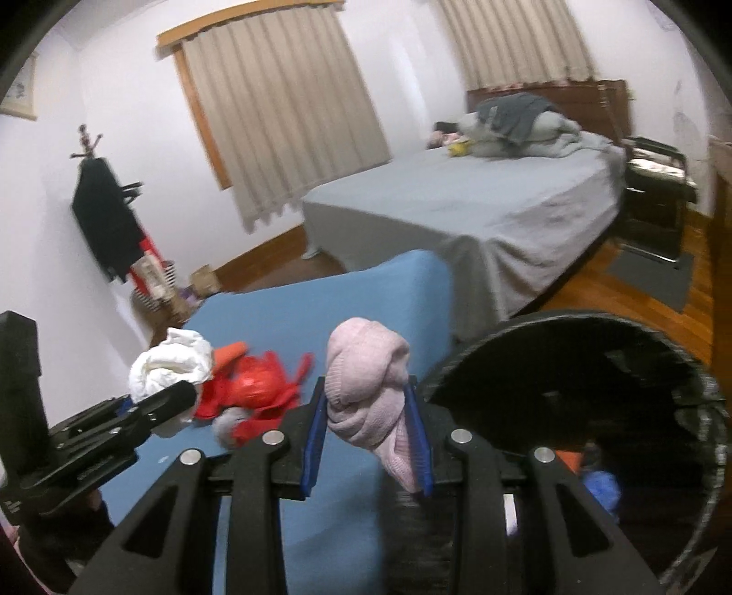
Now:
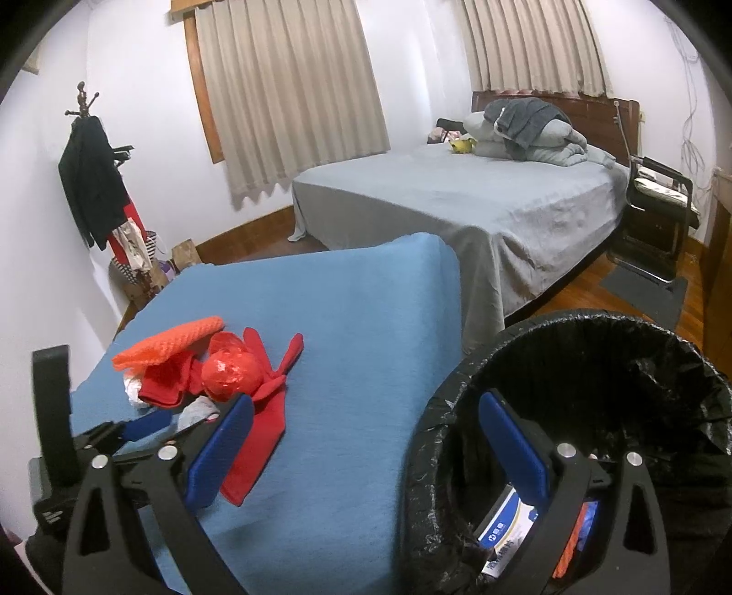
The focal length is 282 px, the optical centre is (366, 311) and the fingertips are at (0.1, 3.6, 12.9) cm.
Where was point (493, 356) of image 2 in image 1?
[464, 359]
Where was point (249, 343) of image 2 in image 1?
[269, 362]
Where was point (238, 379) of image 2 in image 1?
[261, 390]
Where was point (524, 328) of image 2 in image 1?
[494, 333]
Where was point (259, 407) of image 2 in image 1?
[277, 412]
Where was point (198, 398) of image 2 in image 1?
[229, 409]
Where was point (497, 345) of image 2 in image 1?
[467, 350]
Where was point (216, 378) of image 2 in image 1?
[243, 392]
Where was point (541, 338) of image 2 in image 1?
[510, 340]
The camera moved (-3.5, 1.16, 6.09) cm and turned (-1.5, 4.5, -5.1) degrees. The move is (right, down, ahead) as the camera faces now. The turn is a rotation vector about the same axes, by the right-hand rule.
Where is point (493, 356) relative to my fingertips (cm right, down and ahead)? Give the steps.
Match in image 1: (464, 359)
Lens distortion: too large to triangulate
Estimated depth ≈ 21.4 cm
Right of the camera ≈ 10.5 cm
Down from the camera ≈ 3.7 cm
From the fingertips = (right, down, depth) - fingertips = (10.5, 3.7, 21.4) - (0.1, 3.6, 12.9) = (10.4, 0.1, 8.5) cm
Is that point where the fingertips would close? no
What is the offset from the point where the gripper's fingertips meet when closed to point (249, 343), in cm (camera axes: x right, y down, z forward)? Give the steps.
Match in image 1: (269, 362)
Lens distortion: small
Without the rotation = (269, 362) rotated by (1.5, -4.5, 5.1) degrees = (240, 346)
Disparity in x = 240 - 249 = -9 px, too small to triangulate
Estimated depth ≈ 27.5 cm
Right of the camera ≈ -12.3 cm
Down from the camera ≈ 3.3 cm
From the fingertips = (right, down, depth) - fingertips = (-12.3, 3.3, 27.5) - (0.1, 3.6, 12.9) = (-12.4, -0.3, 14.6) cm
Is that point where the fingertips would close? no
